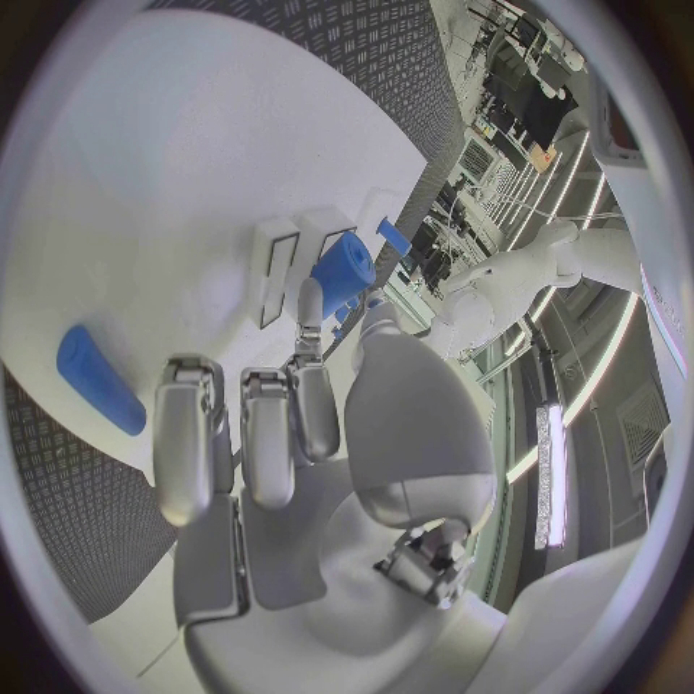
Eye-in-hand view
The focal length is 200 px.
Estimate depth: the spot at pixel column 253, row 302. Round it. ~0.11 m
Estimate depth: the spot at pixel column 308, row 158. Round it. ~0.08 m
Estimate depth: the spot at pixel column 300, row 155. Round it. ~0.07 m
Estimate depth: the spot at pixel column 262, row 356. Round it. ~0.17 m
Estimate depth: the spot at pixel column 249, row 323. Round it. ~0.12 m
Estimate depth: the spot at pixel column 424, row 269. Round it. ~1.69 m
